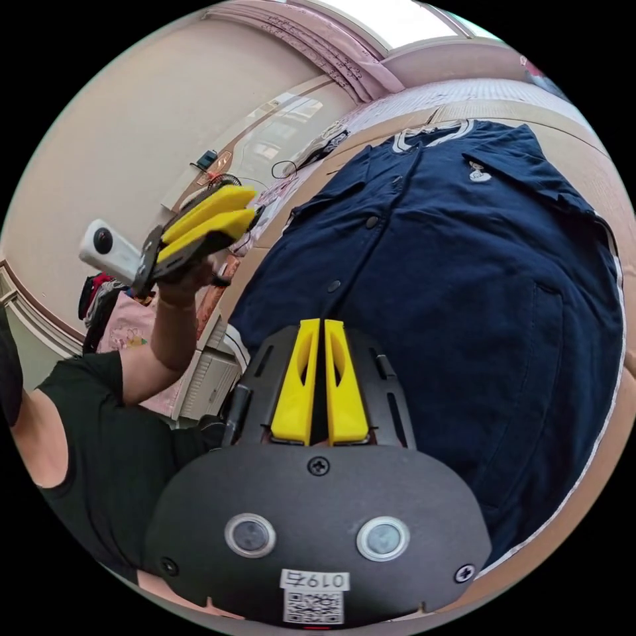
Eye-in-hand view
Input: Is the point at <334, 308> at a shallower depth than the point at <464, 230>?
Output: No
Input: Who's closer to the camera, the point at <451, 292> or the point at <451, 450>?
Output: The point at <451, 450>
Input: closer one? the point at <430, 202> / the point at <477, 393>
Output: The point at <477, 393>
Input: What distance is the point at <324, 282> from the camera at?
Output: Around 13.0 inches
